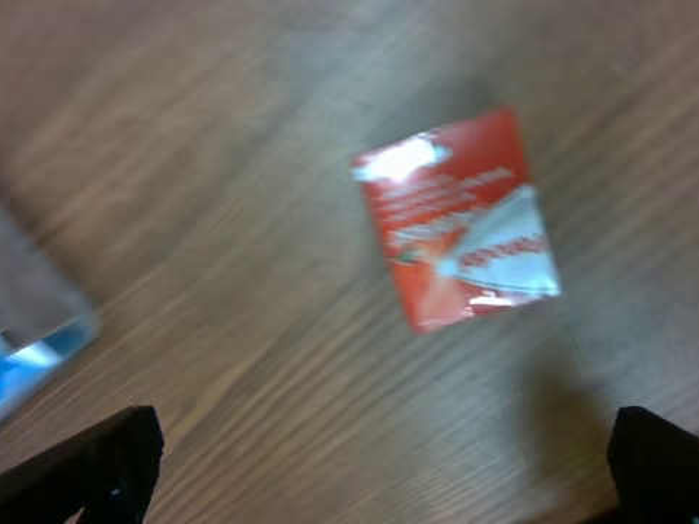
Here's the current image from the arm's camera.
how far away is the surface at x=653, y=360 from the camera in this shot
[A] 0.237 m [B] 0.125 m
A
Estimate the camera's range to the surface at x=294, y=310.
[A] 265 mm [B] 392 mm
A
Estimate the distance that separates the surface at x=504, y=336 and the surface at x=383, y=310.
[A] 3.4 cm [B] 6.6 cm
B
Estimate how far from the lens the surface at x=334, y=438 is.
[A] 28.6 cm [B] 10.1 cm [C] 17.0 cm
A
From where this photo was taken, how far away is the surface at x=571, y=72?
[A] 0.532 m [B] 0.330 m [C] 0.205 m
C
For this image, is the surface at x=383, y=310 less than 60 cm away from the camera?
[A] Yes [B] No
A
